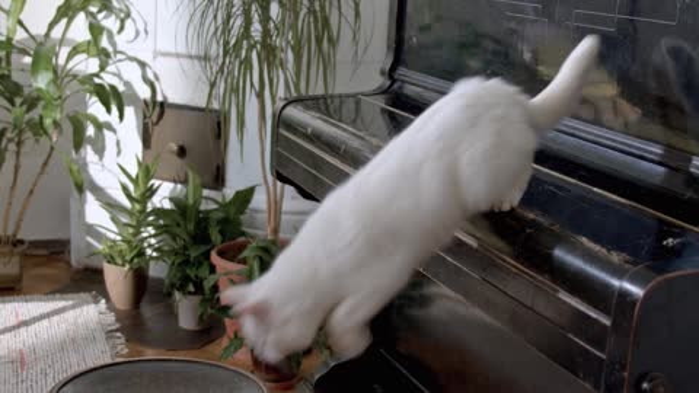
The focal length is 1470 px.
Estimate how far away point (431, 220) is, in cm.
201.9
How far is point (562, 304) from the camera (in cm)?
206.7
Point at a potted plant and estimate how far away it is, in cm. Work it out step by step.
Position in the image: (197, 246)
Opposite edges: (184, 328), (200, 179)
Size in pixels = sqrt((200 - 184)^2 + (328 - 179)^2) = 150 px
Real size ≈ 40.4 cm
Depth = focal length * real size / size in pixels = 1470 * 40.4 / 150 = 395.9 cm
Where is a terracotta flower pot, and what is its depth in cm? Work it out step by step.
Position in the image: (232, 267)
Opposite edges: (233, 240), (233, 357)
Size in pixels = 357 - 240 = 117 px
Real size ≈ 30.4 cm
Depth = focal length * real size / size in pixels = 1470 * 30.4 / 117 = 381.9 cm
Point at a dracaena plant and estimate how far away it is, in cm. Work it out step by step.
Position in the image: (133, 220)
Opposite edges: (123, 267), (143, 162)
Size in pixels = sqrt((143 - 123)^2 + (267 - 162)^2) = 107 px
Real size ≈ 29.9 cm
Depth = focal length * real size / size in pixels = 1470 * 29.9 / 107 = 410.8 cm
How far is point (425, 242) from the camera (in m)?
2.018
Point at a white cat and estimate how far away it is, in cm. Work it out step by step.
Position in the image: (402, 211)
Opposite edges: (251, 345), (597, 40)
Size in pixels = sqrt((597 - 251)^2 + (345 - 40)^2) = 461 px
Real size ≈ 63.5 cm
Depth = focal length * real size / size in pixels = 1470 * 63.5 / 461 = 202.5 cm
